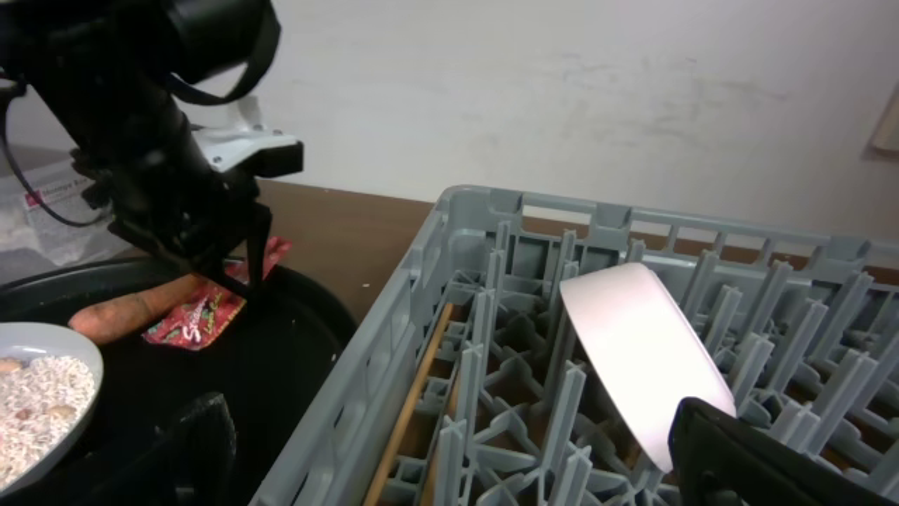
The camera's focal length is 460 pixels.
L/R offset to the bowl located at (33, 342) (inches; count left as positive):
12.1
L/R offset to the red wrapper located at (188, 329) (inches; count left as positive):
8.1
distance camera to the red wrapper located at (188, 329) (inches):
14.3
fingertip plane to the bowl located at (33, 342) (inches):
7.9
